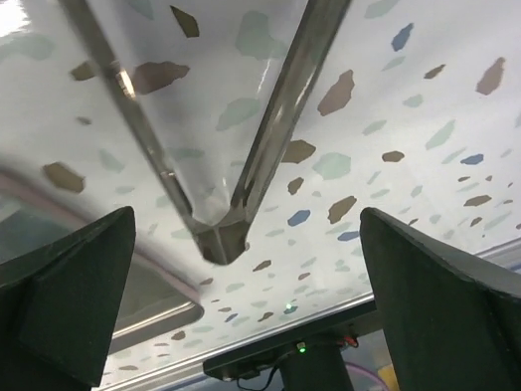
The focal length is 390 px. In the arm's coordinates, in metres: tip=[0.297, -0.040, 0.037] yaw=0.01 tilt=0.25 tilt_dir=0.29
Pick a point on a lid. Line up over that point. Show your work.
Lid: at (25, 234)
Spot straight below the gripper: (229, 156)
Gap right in the image ≈ -0.096 m
Gap up in the image ≈ -0.029 m
Image right, in the arm's axes = (cos(yaw), sin(yaw)) = (cos(0.01), sin(0.01)) = (1.000, 0.010)
Image up, in the arm's axes = (-sin(yaw), cos(yaw)) = (-0.010, 1.000)
Move = gap right * image right + gap up * image up = -0.096 * (1.000, 0.010) + (-0.029) * (-0.010, 1.000) = (-0.096, -0.030) m
Goal = tip + move = (0.297, -0.040) + (-0.096, -0.030) = (0.201, -0.070) m
Distance to move = sqrt((-0.096)^2 + (-0.030)^2) = 0.101 m
Lined up already (within 0.02 m)? 0.101 >= 0.02, so no
